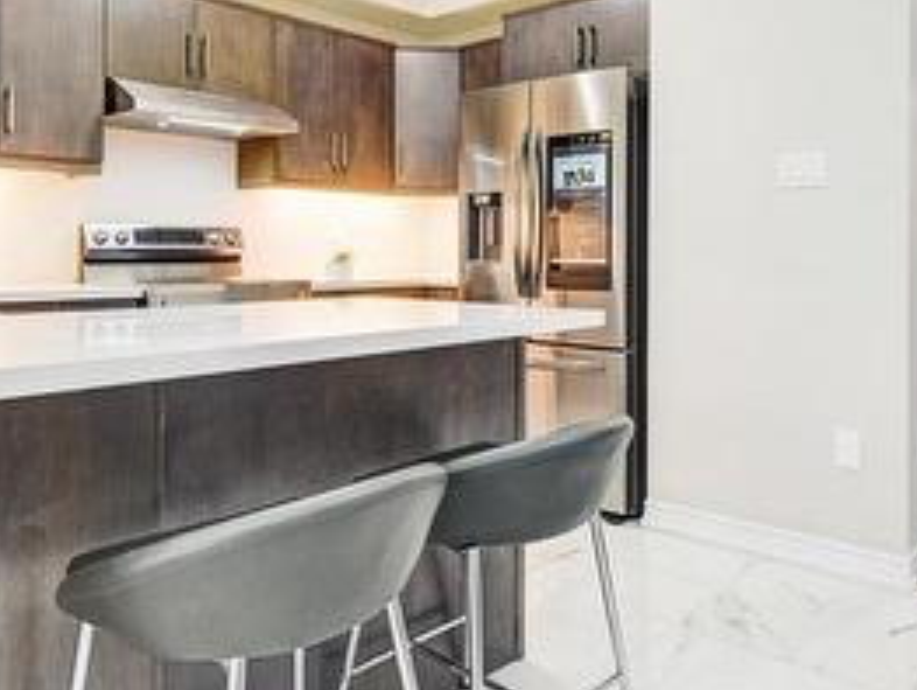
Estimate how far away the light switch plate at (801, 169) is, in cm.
291.4
